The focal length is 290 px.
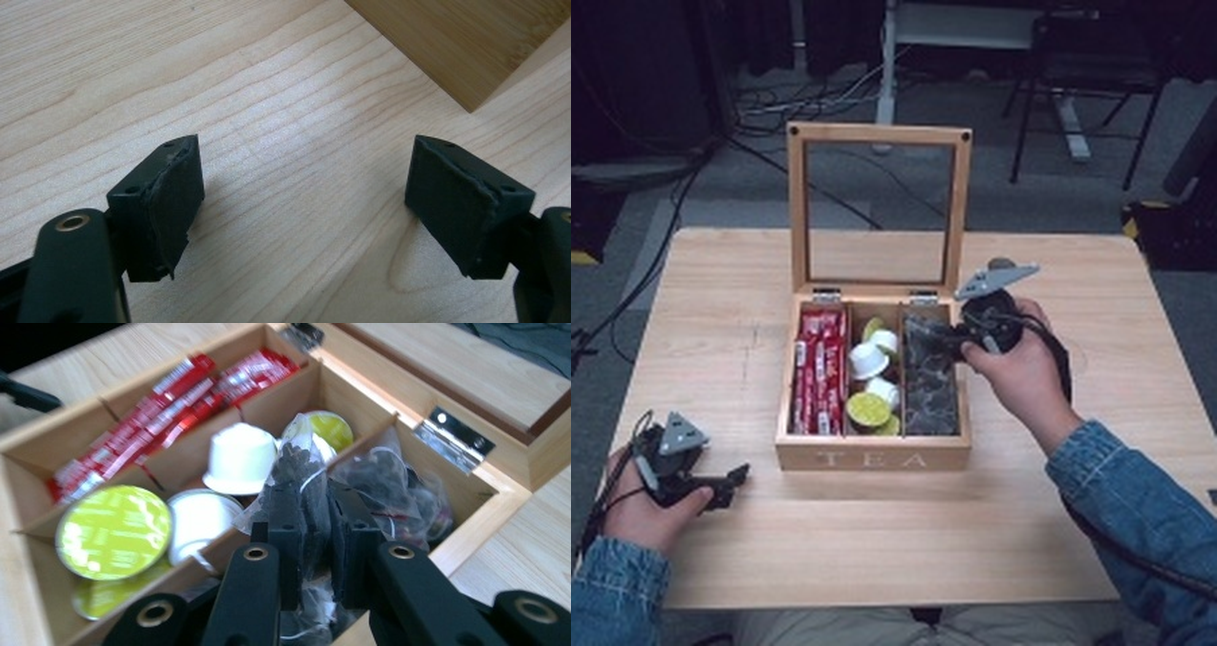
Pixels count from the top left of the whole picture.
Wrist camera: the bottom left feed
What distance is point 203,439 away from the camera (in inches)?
7.25

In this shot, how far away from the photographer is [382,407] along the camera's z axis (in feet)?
0.590

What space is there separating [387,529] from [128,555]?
13.5 centimetres

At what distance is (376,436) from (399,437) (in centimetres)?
1.9

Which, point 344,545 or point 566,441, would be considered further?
point 566,441

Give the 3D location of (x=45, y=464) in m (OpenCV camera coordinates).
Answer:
(-0.168, -0.014, 0.204)

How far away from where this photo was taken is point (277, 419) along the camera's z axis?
212 millimetres

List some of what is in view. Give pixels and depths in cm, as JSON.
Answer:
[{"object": "others", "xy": [397, 485], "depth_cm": 16.1}]

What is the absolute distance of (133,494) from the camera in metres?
0.164

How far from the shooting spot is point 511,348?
4.182ft

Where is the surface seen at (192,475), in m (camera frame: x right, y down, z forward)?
(-0.062, -0.006, 0.197)

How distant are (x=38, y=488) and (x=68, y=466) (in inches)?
0.88

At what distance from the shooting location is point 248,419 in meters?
0.196

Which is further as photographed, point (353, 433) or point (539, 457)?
point (353, 433)

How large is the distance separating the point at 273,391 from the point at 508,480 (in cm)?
14.4

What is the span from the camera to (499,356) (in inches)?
12.06

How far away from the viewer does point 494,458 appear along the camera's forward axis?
15.3 centimetres

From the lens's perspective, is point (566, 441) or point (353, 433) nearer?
point (566, 441)
